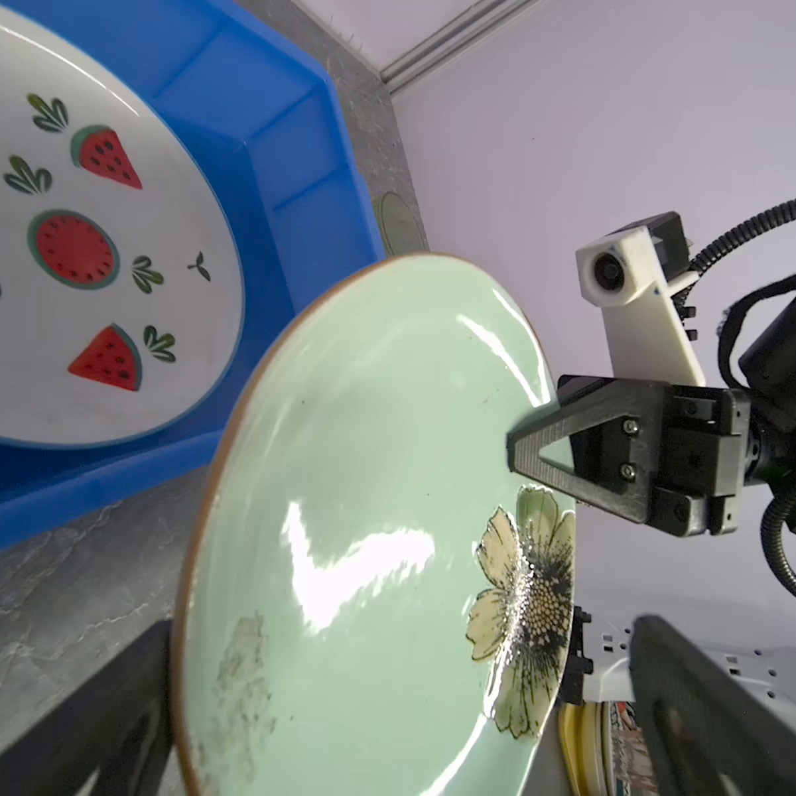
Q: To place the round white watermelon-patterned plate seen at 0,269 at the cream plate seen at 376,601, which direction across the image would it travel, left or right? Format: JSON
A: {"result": "right"}
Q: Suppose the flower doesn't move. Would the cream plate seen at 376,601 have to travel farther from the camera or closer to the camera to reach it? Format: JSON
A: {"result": "farther"}
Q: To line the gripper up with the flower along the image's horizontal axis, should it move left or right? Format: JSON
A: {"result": "right"}
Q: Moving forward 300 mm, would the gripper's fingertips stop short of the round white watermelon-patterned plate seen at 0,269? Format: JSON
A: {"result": false}
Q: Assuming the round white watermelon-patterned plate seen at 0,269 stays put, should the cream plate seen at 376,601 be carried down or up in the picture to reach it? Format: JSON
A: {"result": "up"}
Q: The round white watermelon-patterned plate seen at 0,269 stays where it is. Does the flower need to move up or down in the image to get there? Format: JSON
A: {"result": "up"}
